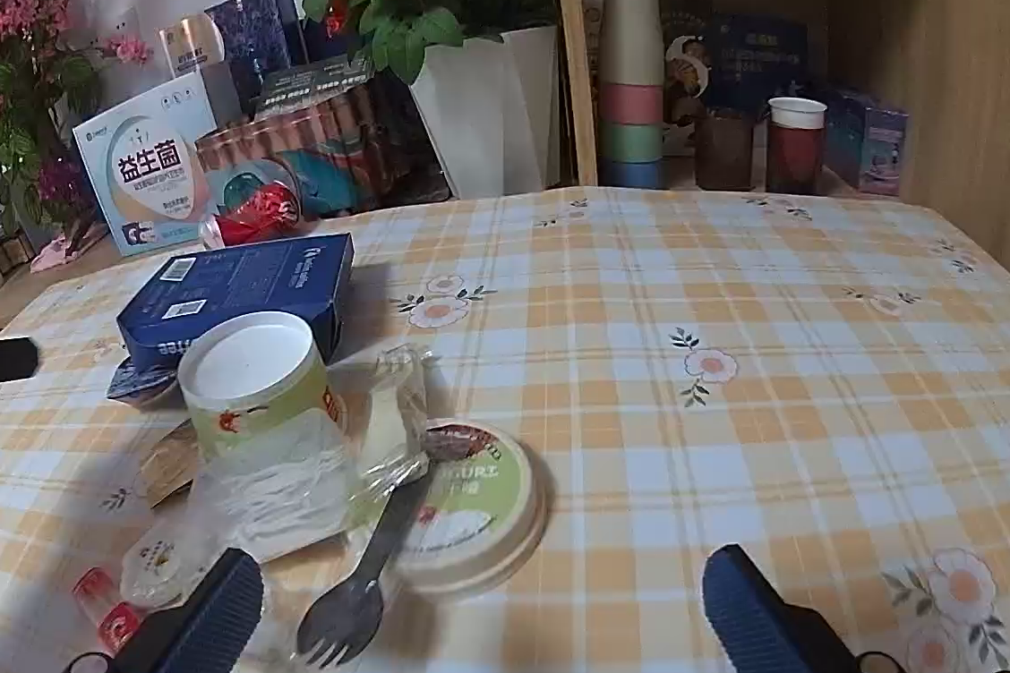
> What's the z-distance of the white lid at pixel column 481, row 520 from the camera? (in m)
Depth: 0.205 meters.
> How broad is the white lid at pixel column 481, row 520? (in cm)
It's about 4.8 centimeters across.
